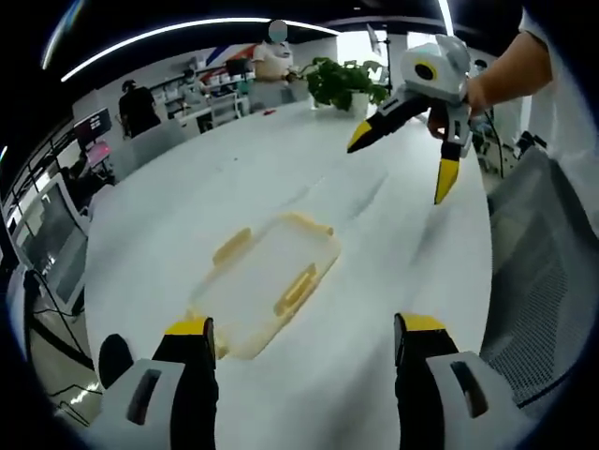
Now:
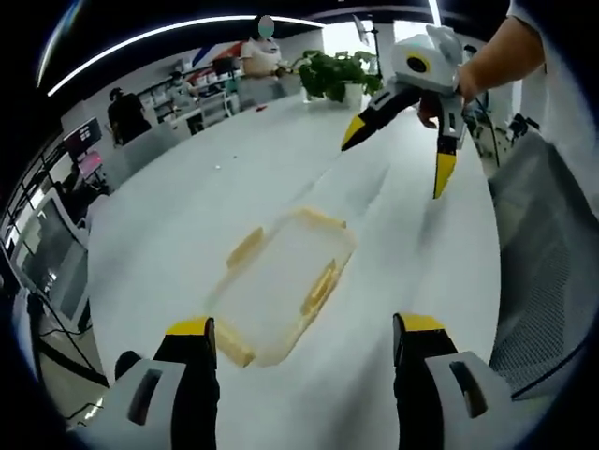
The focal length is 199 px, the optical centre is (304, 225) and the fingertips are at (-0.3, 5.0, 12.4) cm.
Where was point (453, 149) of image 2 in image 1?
[457, 156]
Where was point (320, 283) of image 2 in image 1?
[296, 286]
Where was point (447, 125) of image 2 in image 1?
[452, 132]
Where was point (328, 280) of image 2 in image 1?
[305, 284]
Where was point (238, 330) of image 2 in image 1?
[218, 325]
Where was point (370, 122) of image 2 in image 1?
[376, 127]
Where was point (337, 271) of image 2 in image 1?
[318, 275]
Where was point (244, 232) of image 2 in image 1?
[233, 231]
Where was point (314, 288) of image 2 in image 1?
[288, 290]
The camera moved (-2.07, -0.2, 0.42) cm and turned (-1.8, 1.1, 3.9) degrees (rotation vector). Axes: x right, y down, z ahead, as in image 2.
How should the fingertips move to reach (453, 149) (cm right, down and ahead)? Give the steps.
Match in image 1: (457, 156)
Lens distortion: too large to triangulate
Estimated depth ≈ 15.9 cm
Right of the camera ≈ 16.1 cm
Down from the camera ≈ -8.2 cm
Offset = (right, down, depth) − fingertips = (16.1, -8.2, 15.9) − (-0.3, 5.0, 12.4) = (16.4, -13.2, 3.5) cm
Between the fingers? no
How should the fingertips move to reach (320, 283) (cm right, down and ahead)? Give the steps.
Match in image 1: (296, 286)
Lens distortion: small
With the camera's turn undone = (296, 286) rotated by (1.8, -1.1, -3.9) degrees = (296, 280)
Shift in x = 296 − 320 = -24 px
Pixels from centre = 296 − 304 = -8 px
Depth = (focal length × move right − pixels from centre × move ahead) ÷ shift = (199 × (-2.07) − (-8) × 0.42) ÷ (-24) = (-411.93 − (-3.36)) ÷ (-24) = -408.57 ÷ (-24) = 17.0 cm
Right of the camera = (x − centre x) × depth ÷ focal length = (320 − 304) × 17.0 ÷ 199 = 1.4 cm
Down from the camera = (y − centre y) × depth ÷ focal length = (283 − 225) × 17.0 ÷ 199 = 5.0 cm
Offset = (right, down, depth) − fingertips = (1.4, 5.0, 17.0) − (-0.3, 5.0, 12.4) = (1.7, 0.0, 4.6) cm
Between the fingers? no
